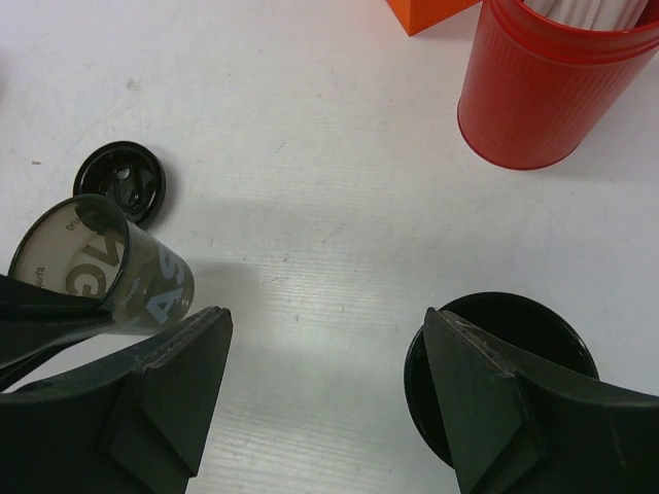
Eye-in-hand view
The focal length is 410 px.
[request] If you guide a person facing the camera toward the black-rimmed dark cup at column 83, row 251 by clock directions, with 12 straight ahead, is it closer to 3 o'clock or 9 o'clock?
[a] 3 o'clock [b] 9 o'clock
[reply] a
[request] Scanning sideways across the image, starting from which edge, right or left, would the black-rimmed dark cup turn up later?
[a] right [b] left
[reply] a
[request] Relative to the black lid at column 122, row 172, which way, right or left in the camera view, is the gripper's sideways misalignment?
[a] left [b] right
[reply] b
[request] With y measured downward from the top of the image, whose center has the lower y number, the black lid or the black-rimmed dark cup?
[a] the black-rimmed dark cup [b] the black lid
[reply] b
